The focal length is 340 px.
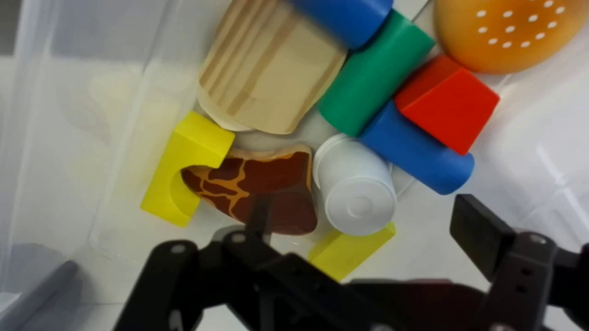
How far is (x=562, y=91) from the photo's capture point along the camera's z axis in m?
0.186

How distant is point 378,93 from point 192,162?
0.104 metres

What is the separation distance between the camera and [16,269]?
0.928ft

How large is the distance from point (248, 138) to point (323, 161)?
1.93 inches

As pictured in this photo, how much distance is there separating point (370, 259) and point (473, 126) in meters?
0.138

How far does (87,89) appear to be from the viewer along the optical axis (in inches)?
7.83

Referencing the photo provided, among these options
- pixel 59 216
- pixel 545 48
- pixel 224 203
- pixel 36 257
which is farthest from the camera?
pixel 36 257

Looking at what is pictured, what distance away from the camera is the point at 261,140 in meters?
0.210

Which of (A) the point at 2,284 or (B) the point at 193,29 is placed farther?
(A) the point at 2,284

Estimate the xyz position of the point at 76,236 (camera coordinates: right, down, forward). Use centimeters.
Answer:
(-17.0, 5.4, 26.1)

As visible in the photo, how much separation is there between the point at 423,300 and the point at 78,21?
208mm

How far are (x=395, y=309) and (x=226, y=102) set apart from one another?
0.457 ft

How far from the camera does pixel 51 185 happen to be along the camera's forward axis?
0.236m

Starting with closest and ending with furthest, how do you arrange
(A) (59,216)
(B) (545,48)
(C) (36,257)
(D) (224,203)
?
1. (B) (545,48)
2. (D) (224,203)
3. (A) (59,216)
4. (C) (36,257)

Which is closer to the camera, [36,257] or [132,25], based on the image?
[132,25]

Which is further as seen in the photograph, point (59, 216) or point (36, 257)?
point (36, 257)

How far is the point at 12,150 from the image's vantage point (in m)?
0.223

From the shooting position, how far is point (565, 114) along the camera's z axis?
0.193 m

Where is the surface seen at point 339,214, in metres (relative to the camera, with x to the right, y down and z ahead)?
(0.022, 0.025, 0.176)

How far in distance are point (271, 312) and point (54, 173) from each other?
0.689 feet

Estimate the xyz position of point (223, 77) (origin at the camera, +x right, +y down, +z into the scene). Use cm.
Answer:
(-3.8, -4.8, 17.9)

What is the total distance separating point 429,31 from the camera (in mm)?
174

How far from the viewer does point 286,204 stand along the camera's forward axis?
0.630 feet
